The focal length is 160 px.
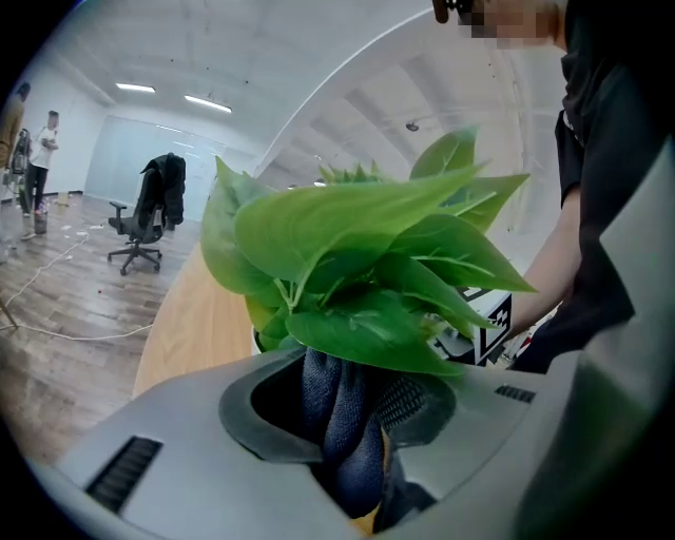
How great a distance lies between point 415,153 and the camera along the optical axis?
10.302 ft

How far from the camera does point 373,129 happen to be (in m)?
2.813

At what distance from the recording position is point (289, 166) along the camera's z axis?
17.825 ft

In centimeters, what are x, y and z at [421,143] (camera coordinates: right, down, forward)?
(185.6, -280.9, 272.7)

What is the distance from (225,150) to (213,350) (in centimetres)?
544.2

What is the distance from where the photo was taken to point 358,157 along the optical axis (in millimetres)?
4123

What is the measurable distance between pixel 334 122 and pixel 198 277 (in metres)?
4.436

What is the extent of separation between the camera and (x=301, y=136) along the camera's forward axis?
367.5 cm

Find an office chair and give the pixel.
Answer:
(142, 228)

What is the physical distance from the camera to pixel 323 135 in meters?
3.483

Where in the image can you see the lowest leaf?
(372, 331)

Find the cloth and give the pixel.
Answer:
(357,448)

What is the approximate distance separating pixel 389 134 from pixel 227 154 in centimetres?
427.6

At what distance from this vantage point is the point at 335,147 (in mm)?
3859

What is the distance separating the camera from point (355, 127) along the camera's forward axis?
116.31 inches

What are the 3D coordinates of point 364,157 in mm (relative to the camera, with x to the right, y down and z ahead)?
(791, -3309, 4047)

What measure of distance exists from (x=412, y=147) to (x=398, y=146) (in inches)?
13.76
